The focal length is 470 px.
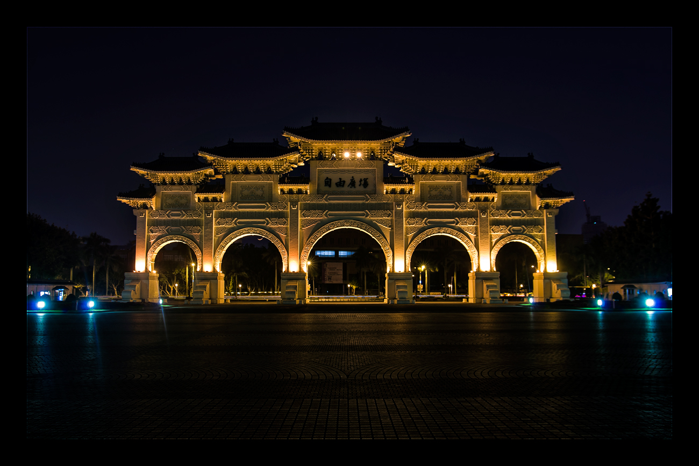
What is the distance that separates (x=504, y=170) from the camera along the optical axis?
33.1 m

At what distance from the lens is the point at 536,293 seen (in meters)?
33.7

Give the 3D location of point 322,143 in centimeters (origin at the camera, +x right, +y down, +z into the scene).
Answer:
(-185, -609, 3228)

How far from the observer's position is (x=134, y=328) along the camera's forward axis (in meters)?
14.7

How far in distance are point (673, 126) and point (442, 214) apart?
1184 inches

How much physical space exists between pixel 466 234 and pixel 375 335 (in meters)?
22.0

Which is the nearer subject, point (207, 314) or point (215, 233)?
point (207, 314)

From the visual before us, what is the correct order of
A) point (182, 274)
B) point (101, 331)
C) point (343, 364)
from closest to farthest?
point (343, 364) < point (101, 331) < point (182, 274)

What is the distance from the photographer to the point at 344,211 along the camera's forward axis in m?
32.5

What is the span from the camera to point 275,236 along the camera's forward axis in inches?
1281

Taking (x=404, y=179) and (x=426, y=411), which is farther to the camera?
(x=404, y=179)

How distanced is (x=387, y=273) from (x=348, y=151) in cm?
882

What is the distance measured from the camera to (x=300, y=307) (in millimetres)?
27797

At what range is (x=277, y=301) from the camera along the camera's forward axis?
3762 cm

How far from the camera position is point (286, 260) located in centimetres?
3256

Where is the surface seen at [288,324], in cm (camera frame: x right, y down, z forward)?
(-205, 310, 1594)

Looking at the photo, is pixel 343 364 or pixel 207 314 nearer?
pixel 343 364

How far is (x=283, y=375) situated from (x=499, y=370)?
3.29m

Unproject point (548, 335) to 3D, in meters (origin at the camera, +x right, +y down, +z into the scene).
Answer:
(5.14, 2.66, 12.25)

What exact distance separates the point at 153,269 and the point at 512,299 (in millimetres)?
28786

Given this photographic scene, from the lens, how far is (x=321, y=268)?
236 feet

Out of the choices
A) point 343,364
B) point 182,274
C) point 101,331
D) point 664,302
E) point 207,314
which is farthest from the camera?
point 182,274

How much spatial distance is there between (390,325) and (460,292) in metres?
56.0
